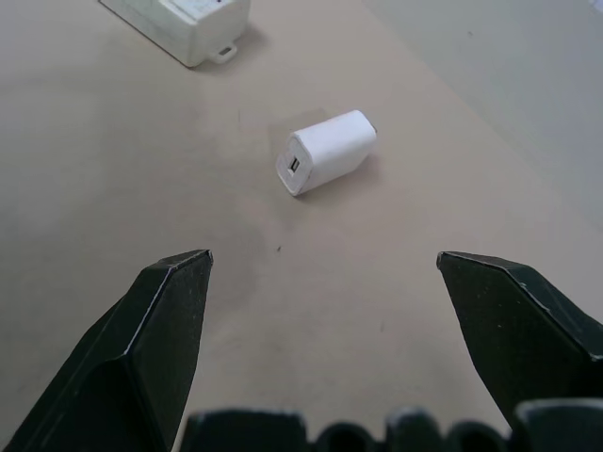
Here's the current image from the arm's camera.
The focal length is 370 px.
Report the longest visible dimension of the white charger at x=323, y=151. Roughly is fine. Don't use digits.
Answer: Six centimetres.
